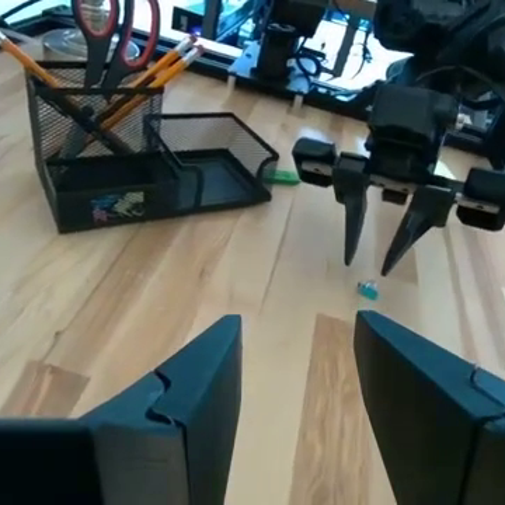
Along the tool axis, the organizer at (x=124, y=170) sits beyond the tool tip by 32.6 cm.
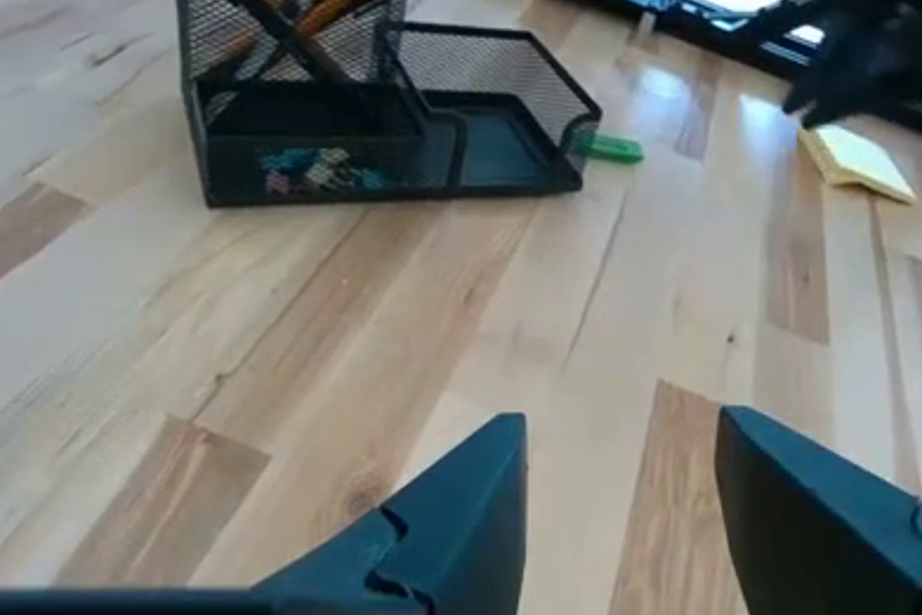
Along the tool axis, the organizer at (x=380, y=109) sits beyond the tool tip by 34.8 cm.
